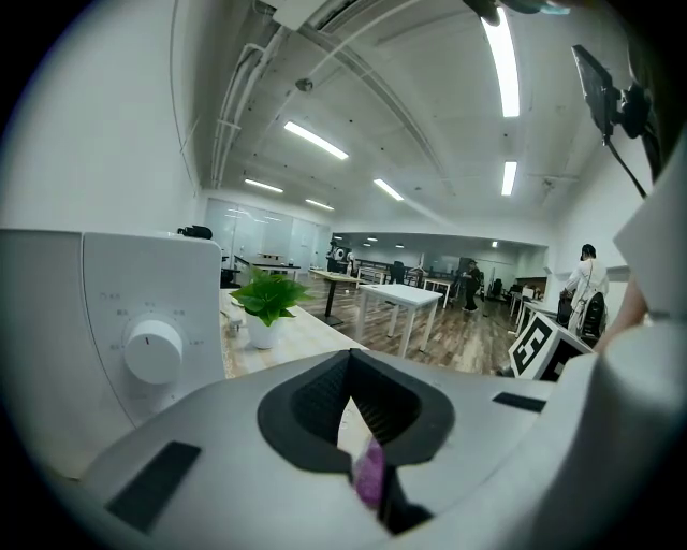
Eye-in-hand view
**Question:** Who is nearer to the camera, point x=238, y=148 or point x=413, y=130?
**Answer:** point x=413, y=130

**Question:** Who is nearer to the camera, point x=467, y=244 or point x=474, y=163?
**Answer:** point x=474, y=163

**Question:** Who is nearer to the camera, point x=468, y=174 or point x=447, y=342?
**Answer:** point x=447, y=342

**Question:** How far off is point x=436, y=208 from whoever took this picture?
**Answer:** ~4.34 m

